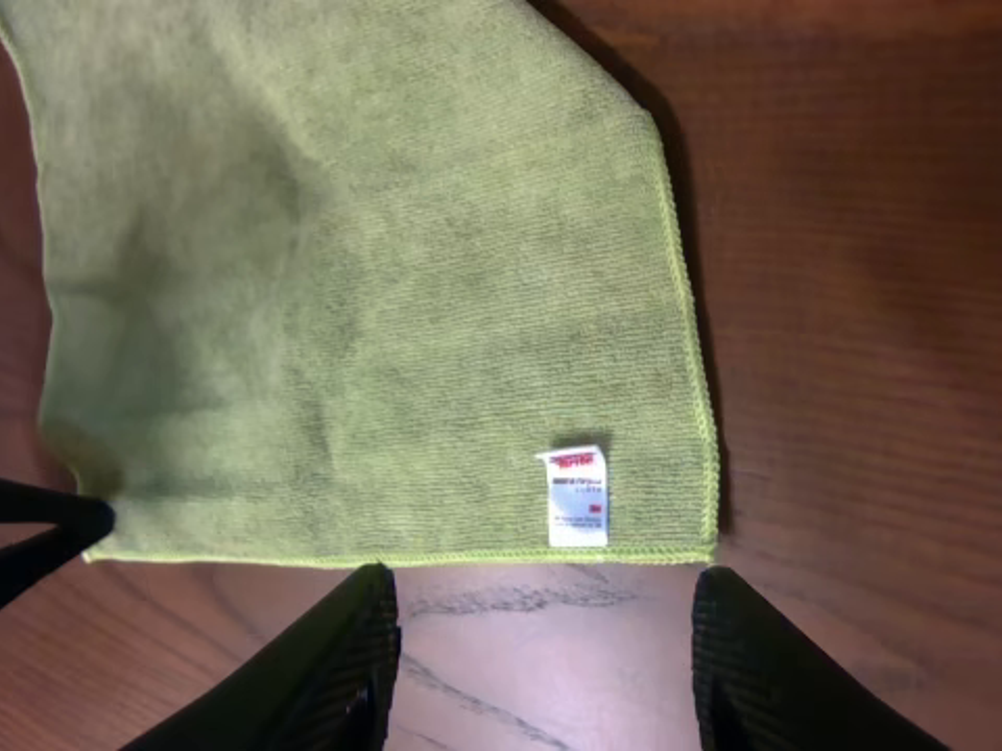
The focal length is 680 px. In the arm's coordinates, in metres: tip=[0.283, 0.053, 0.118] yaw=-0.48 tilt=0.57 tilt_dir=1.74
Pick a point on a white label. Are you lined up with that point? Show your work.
White label: pixel (577, 466)
Where the gripper would land: (691, 490)
Offset right in the image ≈ -0.039 m
Offset up in the image ≈ 0.006 m
Image right, in the arm's axes = (cos(yaw), sin(yaw)) = (cos(-0.48), sin(-0.48)) = (0.887, -0.462)
Image up, in the arm's axes = (-sin(yaw), cos(yaw)) = (0.462, 0.887)
Move = offset right × image right + offset up × image up = -0.039 × (0.887, -0.462) + 0.006 × (0.462, 0.887) = (-0.032, 0.023) m
Target = tip + move = (0.283, 0.053) + (-0.032, 0.023) = (0.251, 0.076) m
Length of the move = √((-0.032)² + 0.023²) = 0.039 m
Lined up (within 0.02 m)? 0.039 ≥ 0.02, so no
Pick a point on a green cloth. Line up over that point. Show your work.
Green cloth: pixel (368, 288)
Where the gripper would land: (691, 490)
Offset right in the image ≈ -0.123 m
Offset up in the image ≈ 0.070 m
Image right, in the arm's axes = (cos(yaw), sin(yaw)) = (cos(-0.48), sin(-0.48)) = (0.887, -0.462)
Image up, in the arm's axes = (-sin(yaw), cos(yaw)) = (0.462, 0.887)
Move = offset right × image right + offset up × image up = -0.123 × (0.887, -0.462) + 0.070 × (0.462, 0.887) = (-0.077, 0.119) m
Target = tip + move = (0.283, 0.053) + (-0.077, 0.119) = (0.206, 0.172) m
Length of the move = √((-0.077)² + 0.119²) = 0.142 m
Already lined up (within 0.02 m)? 0.142 ≥ 0.02, so no
